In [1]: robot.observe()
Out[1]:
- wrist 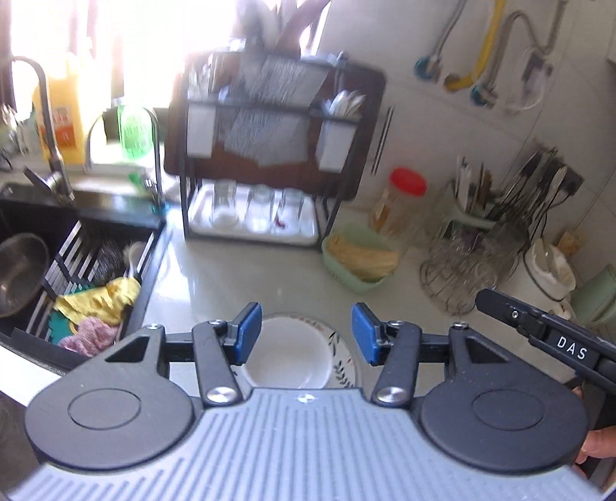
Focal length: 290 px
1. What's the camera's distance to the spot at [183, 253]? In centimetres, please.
53
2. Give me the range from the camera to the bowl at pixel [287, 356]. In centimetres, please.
41
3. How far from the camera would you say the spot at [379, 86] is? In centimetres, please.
51
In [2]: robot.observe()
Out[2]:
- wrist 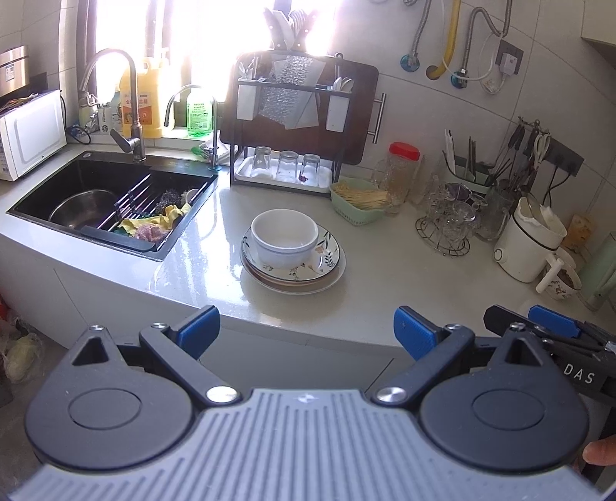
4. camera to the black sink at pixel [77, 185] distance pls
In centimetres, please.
85
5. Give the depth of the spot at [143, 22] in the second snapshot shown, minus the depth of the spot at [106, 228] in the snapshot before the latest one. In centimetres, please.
19
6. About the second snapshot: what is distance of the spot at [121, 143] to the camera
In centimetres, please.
74
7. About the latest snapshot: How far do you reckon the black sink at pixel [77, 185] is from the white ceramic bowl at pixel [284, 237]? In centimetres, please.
92
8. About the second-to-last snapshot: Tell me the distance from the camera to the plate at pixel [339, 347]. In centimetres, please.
43
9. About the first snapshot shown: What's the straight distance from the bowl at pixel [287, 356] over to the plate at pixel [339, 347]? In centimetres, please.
8
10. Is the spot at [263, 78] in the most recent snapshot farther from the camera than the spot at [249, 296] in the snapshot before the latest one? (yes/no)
Yes.
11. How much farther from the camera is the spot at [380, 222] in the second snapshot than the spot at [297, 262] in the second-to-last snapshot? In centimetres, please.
16
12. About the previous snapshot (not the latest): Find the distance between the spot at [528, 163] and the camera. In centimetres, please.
60
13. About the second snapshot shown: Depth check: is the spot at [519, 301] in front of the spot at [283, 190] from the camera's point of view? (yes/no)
Yes.
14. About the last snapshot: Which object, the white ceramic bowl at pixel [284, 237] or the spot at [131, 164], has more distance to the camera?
spot at [131, 164]
